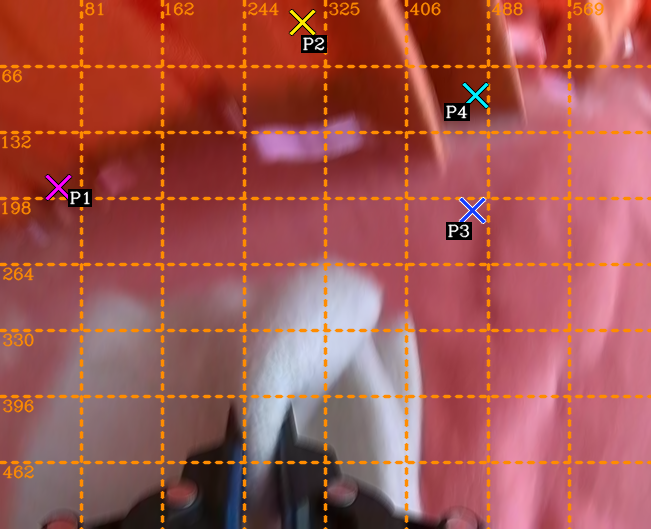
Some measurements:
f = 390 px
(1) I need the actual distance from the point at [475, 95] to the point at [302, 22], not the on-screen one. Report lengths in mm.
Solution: 174 millimeters
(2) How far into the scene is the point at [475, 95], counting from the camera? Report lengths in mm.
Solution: 325 millimeters
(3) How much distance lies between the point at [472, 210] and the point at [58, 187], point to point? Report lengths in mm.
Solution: 582 millimeters
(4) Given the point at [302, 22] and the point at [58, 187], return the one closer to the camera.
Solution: the point at [302, 22]
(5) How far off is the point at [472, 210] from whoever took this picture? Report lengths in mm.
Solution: 282 millimeters
